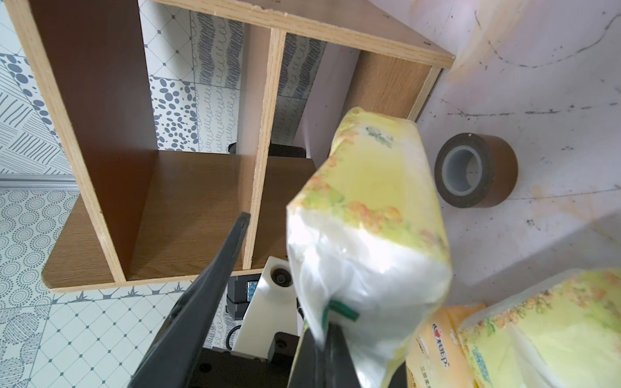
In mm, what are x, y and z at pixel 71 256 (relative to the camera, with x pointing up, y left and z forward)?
(-74, 302, 349)

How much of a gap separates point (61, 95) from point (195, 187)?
288mm

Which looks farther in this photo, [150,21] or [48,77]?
[150,21]

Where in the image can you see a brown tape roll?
[474,171]

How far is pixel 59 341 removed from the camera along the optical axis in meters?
0.663

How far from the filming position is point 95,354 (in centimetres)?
67.2

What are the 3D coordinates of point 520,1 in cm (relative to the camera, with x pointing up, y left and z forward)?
(13.5, -15.8, 19.1)

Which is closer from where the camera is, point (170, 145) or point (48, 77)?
point (48, 77)

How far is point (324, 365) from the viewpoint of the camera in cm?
7.6

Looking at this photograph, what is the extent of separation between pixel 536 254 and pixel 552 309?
0.062 metres

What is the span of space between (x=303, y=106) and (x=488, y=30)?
1.836 feet

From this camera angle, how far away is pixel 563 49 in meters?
0.166

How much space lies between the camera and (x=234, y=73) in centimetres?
62.0

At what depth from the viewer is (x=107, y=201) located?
282mm

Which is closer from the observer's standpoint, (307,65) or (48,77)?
(48,77)

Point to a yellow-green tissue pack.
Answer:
[375, 224]

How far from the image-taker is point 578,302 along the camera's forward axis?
123 mm

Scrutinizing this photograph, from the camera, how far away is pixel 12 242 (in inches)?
28.70

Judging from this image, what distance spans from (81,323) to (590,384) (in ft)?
3.059
